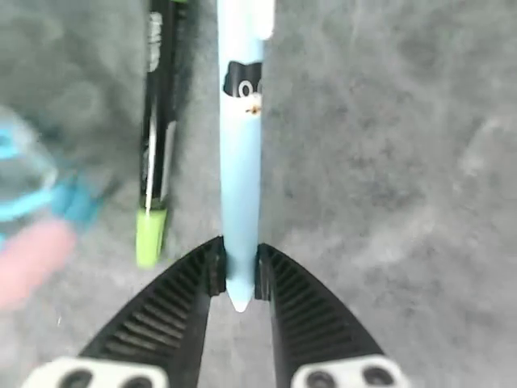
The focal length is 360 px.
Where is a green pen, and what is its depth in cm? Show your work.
Location: (167, 15)
Opposite edges: (142, 132), (173, 135)
Size in the image = sqrt((173 - 142)**2 + (135 - 132)**2) = 31 px
True size ~ 1.0 cm
Distance from the camera = focal length * true size / size in the image = 360 * 1.0 / 31 = 11.6 cm
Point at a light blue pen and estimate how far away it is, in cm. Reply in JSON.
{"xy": [237, 73], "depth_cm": 8.7}
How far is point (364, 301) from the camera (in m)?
0.165
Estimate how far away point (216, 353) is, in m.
0.179
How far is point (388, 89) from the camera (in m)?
0.124
